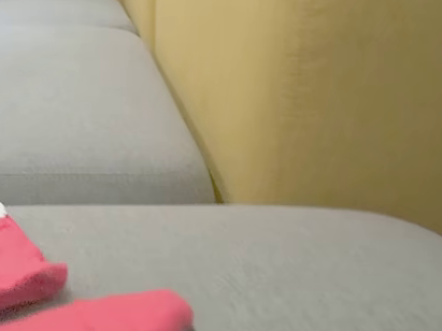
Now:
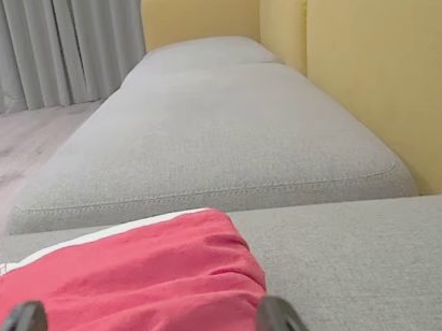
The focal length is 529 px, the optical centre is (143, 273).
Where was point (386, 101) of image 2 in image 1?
[201, 92]
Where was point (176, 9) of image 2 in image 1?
out of view
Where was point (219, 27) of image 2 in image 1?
out of view
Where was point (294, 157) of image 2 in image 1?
[92, 144]
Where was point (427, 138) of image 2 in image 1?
[225, 137]
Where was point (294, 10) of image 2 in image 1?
out of view
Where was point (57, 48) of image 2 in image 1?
out of view
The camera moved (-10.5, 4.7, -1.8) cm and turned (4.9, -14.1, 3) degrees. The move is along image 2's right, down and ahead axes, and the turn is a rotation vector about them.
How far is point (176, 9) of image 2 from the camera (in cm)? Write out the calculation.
Match in image 1: out of view, so can't triangulate
Depth by eye ≈ 283.7 cm
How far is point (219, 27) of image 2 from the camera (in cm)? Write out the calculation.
Match in image 1: out of view, so can't triangulate
Depth by eye ≈ 276.8 cm
